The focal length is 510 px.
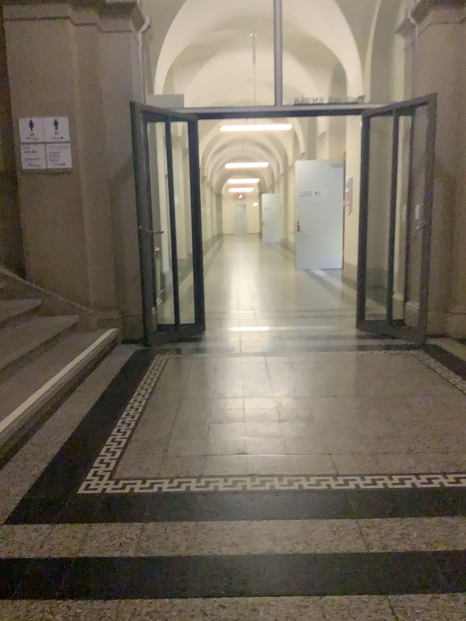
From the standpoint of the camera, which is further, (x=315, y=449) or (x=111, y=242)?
(x=111, y=242)

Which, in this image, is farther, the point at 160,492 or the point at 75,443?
the point at 75,443

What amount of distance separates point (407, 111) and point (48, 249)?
343 cm

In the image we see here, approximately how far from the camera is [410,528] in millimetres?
1852

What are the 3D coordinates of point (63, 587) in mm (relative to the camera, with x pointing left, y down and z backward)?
(519, 871, -1580)

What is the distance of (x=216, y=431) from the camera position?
9.05 feet

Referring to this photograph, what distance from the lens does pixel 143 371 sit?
12.7 feet

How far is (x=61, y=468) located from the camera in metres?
2.37

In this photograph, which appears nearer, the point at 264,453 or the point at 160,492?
the point at 160,492

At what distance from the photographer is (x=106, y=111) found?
181 inches

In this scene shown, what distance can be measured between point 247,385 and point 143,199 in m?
1.94

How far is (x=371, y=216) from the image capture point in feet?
16.4

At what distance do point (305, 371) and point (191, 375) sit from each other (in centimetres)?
84

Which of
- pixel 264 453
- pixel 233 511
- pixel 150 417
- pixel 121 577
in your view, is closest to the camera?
pixel 121 577

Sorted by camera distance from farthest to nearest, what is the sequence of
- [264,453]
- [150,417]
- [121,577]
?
[150,417]
[264,453]
[121,577]

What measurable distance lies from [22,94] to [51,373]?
2.57 metres

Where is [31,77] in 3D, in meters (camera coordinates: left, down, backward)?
(1.70, -1.92, -4.36)

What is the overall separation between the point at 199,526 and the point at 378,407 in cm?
153

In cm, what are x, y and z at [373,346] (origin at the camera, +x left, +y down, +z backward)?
(-122, 37, -444)

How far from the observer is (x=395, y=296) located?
4871mm

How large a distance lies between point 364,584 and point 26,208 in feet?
13.4

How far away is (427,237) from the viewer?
464 centimetres

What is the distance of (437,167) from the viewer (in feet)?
15.6
